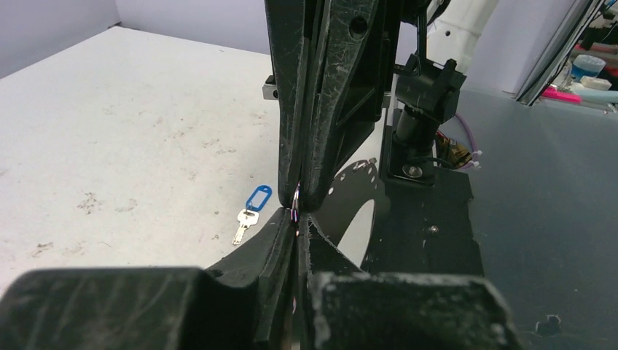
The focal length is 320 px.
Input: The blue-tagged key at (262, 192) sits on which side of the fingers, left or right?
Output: left
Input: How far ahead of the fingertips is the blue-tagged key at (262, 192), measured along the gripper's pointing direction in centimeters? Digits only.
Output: 17.4
